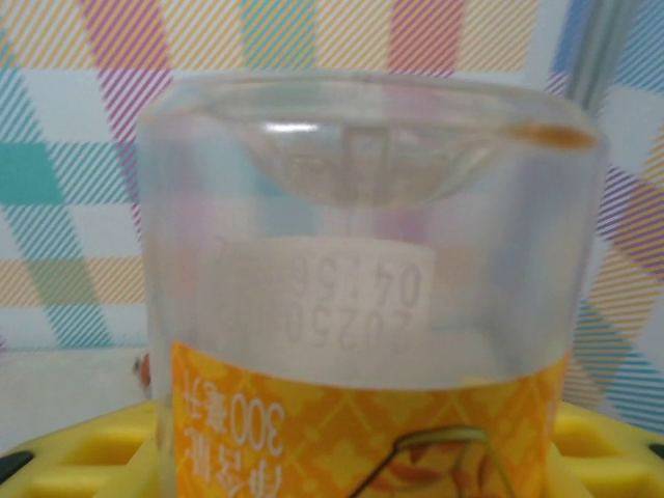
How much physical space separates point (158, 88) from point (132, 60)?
4.0 cm

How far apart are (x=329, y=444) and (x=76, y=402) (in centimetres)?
68.5

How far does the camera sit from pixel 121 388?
0.604m

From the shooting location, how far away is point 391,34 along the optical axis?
48.4 centimetres

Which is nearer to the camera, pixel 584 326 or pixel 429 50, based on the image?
pixel 429 50

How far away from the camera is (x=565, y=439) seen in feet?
0.231

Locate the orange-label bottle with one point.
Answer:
[364,269]

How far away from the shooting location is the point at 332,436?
3.5 cm

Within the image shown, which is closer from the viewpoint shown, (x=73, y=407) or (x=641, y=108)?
(x=641, y=108)

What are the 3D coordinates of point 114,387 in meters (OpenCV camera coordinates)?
(-0.318, 0.205, 0.606)

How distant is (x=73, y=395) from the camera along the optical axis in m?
0.591

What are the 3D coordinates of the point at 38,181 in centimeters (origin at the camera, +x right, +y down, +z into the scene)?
(-38.8, -9.3, 54.3)

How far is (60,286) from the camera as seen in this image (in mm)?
628

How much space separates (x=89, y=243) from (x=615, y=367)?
2.390 feet

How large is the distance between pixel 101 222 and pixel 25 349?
283 millimetres

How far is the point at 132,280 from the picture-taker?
2.069 feet

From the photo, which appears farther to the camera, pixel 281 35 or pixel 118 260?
pixel 118 260

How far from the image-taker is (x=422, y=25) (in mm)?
481
